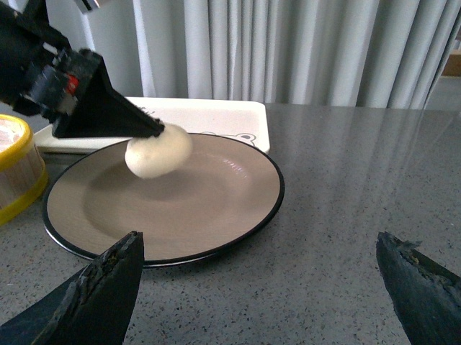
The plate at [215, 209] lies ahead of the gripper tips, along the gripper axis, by 15.8cm.
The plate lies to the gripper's left.
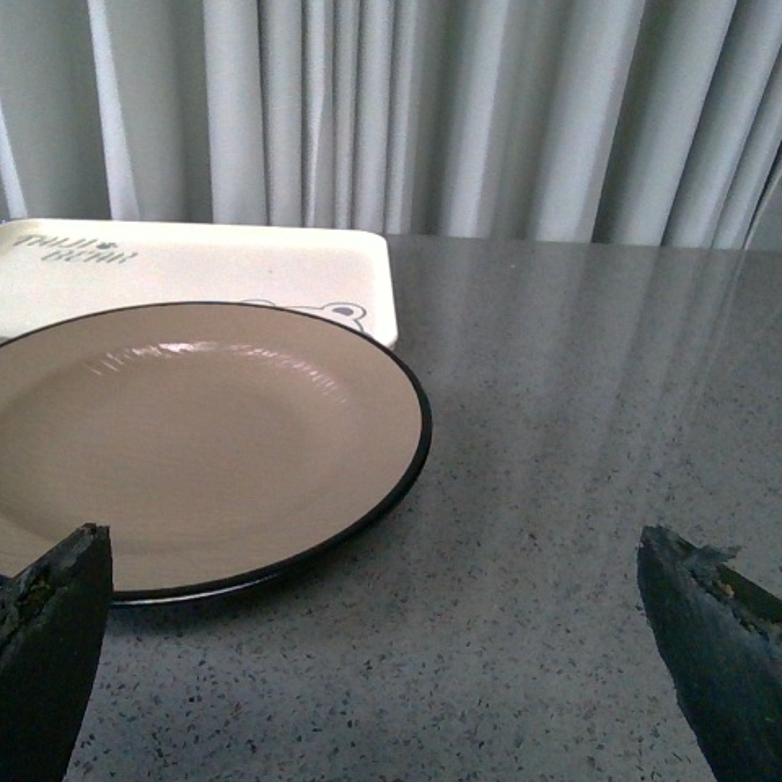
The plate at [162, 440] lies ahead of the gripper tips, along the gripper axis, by 18.9cm.
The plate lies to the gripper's left.
